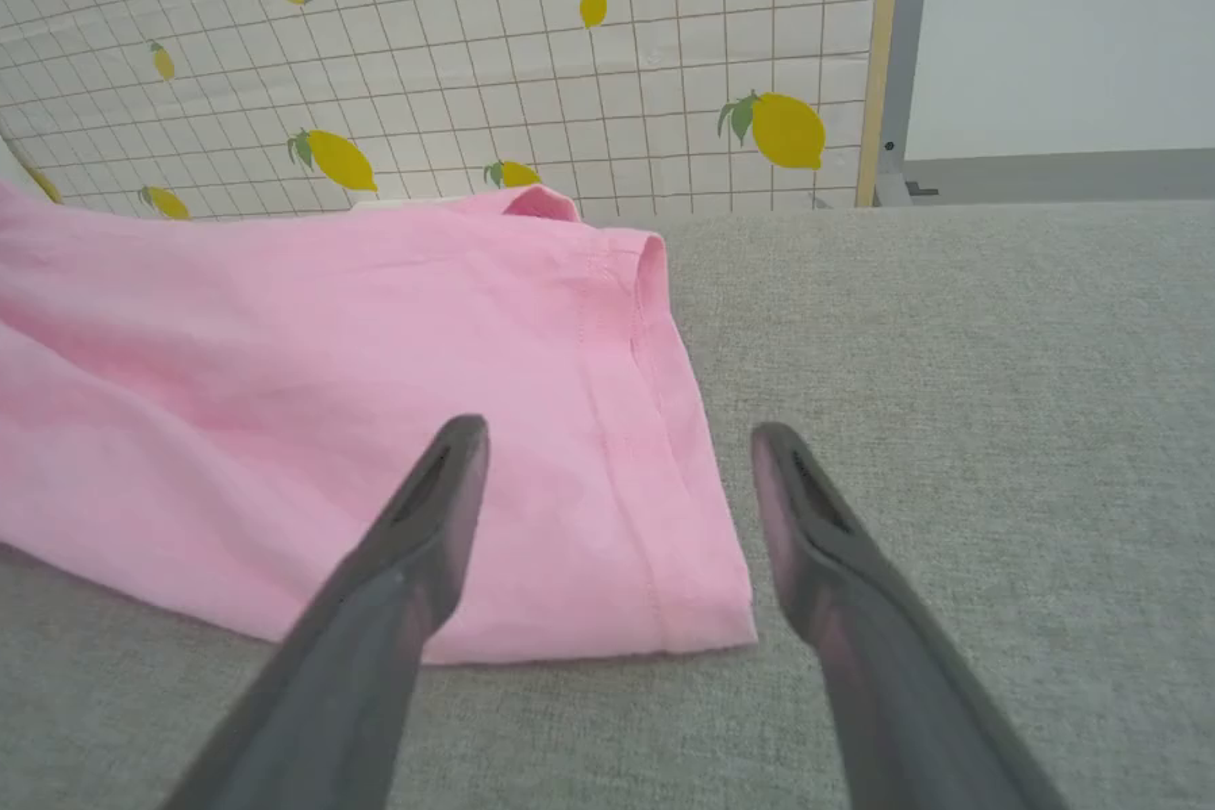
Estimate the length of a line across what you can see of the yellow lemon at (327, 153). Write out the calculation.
True size ≈ 12.0 cm
Edge pixels: (295, 135), (373, 179)
Size in the image = sqrt((373 - 295)^2 + (179 - 135)^2) = 90 px
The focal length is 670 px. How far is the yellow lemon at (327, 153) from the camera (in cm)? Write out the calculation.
Distance from the camera = focal length * true size / size in the image = 670 * 12.0 / 90 = 89.3 cm
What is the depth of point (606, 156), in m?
0.84
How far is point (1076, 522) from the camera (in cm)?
16.1
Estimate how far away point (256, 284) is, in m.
0.23
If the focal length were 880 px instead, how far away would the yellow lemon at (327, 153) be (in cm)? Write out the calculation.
Distance from the camera = focal length * true size / size in the image = 880 * 12.0 / 90 = 117.3 cm
